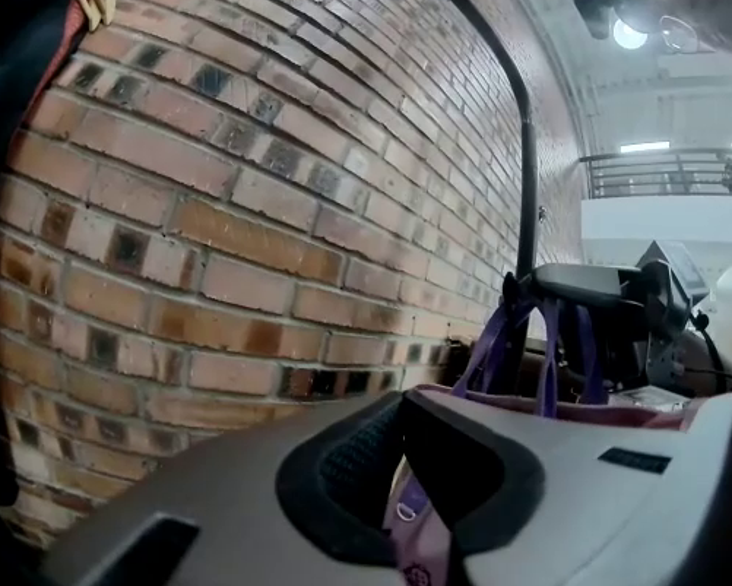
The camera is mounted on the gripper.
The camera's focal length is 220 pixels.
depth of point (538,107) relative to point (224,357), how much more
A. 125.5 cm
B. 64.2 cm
B. 64.2 cm
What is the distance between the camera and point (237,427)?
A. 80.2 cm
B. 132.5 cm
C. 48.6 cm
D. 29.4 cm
D. 29.4 cm
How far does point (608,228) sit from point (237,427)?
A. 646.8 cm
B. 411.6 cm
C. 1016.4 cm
B. 411.6 cm
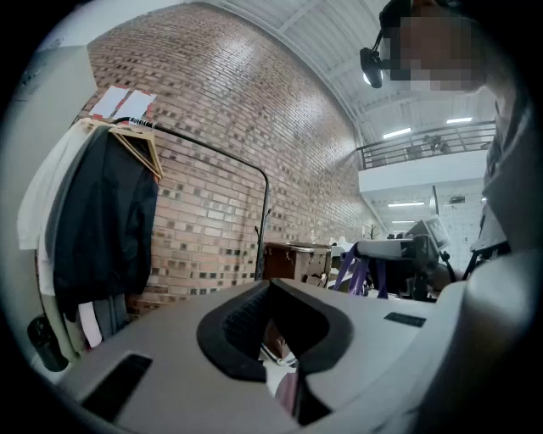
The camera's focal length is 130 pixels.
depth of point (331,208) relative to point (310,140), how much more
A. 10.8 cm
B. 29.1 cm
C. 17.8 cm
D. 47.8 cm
B. 29.1 cm
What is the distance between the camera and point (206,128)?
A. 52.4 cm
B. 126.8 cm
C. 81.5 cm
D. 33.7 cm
C. 81.5 cm
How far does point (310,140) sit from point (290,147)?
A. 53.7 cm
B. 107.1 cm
A. 53.7 cm
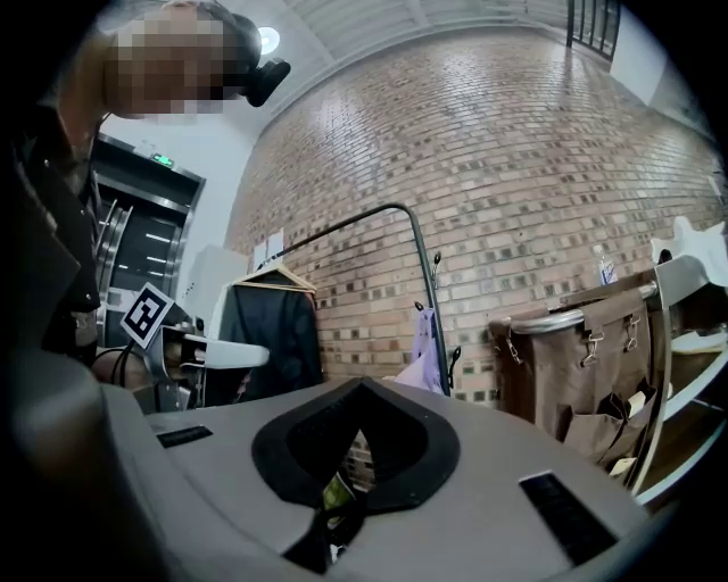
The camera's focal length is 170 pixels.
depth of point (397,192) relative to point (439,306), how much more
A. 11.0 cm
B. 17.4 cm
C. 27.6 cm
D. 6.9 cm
B. 17.4 cm
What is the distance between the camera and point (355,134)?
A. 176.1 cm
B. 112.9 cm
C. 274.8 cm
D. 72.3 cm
B. 112.9 cm
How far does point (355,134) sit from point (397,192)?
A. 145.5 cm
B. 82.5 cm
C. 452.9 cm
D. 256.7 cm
B. 82.5 cm
